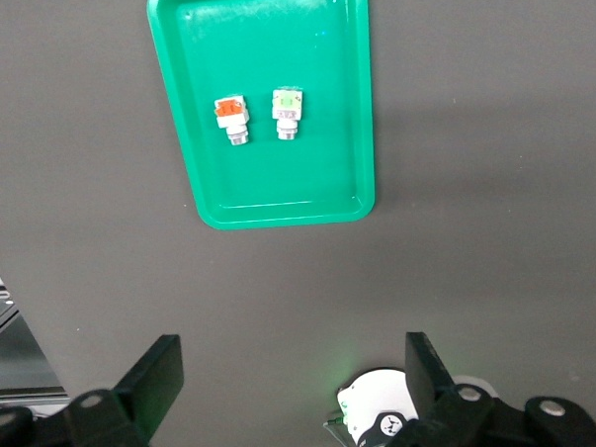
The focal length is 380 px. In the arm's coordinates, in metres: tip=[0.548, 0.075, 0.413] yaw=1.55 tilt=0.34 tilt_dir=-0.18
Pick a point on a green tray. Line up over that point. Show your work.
Green tray: at (249, 34)
Spot straight below the gripper: (327, 137)
Gap right in the image ≈ -0.099 m
Gap up in the image ≈ 0.137 m
Image right, in the arm's axes = (cos(yaw), sin(yaw)) = (cos(1.55), sin(1.55)) = (0.021, 1.000)
Image up, in the arm's axes = (-sin(yaw), cos(yaw)) = (-1.000, 0.021)
Move = gap right * image right + gap up * image up = -0.099 * (0.021, 1.000) + 0.137 * (-1.000, 0.021) = (-0.139, -0.096) m
Target = tip + move = (0.548, 0.075) + (-0.139, -0.096) = (0.409, -0.021) m
Distance to move = sqrt((-0.139)^2 + (-0.096)^2) = 0.169 m
Lined up before moving (within 0.02 m)? 0.169 >= 0.02, so no
